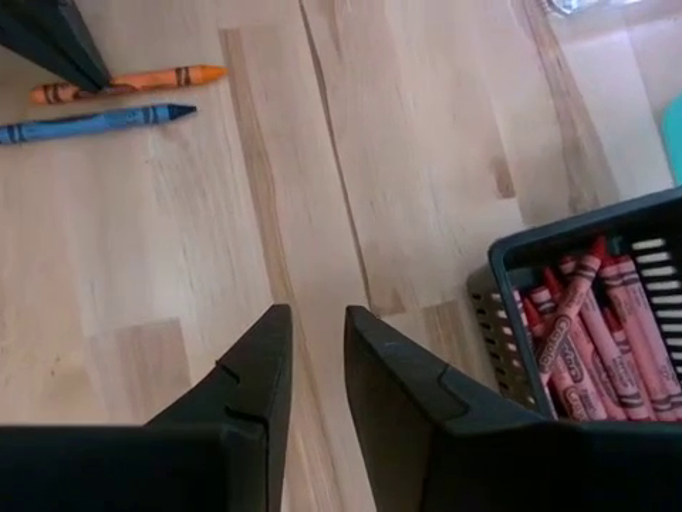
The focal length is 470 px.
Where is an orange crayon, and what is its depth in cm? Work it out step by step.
Position in the image: (195, 76)
Edges: (30, 97), (226, 72)
Span in pixels = √((226 - 30)² + (97 - 72)²) = 198 px
Actual span ≈ 9.2 cm
Distance from the camera = focal length · actual span / span in pixels = 470 · 9.2 / 198 = 21.8 cm
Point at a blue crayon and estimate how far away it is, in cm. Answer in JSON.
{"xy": [138, 115], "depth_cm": 21.5}
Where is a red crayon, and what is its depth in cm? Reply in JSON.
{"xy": [624, 262], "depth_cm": 22.2}
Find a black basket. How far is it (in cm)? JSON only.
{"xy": [672, 228], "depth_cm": 20.5}
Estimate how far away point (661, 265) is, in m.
0.21
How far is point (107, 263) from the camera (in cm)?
21.1
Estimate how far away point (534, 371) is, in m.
0.17
